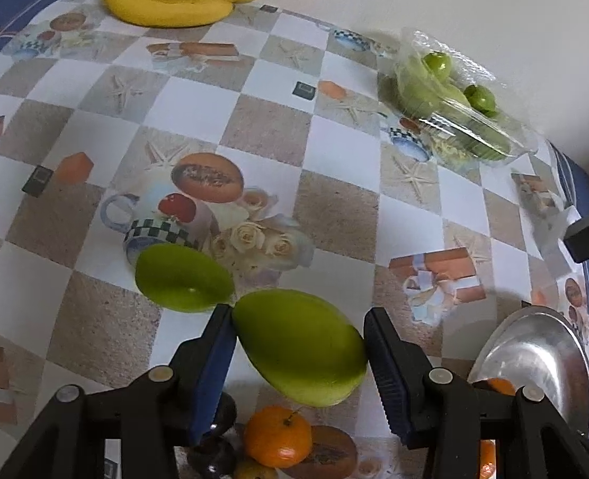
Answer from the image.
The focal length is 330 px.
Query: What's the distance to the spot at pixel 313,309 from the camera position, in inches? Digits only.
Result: 4.2
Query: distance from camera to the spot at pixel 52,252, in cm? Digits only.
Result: 17.3
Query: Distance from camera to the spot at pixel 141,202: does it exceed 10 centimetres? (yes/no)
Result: yes
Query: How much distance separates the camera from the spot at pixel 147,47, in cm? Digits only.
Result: 26.3
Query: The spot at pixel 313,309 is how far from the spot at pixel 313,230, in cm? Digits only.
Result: 12.8
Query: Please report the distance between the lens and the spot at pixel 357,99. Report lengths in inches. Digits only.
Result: 12.0
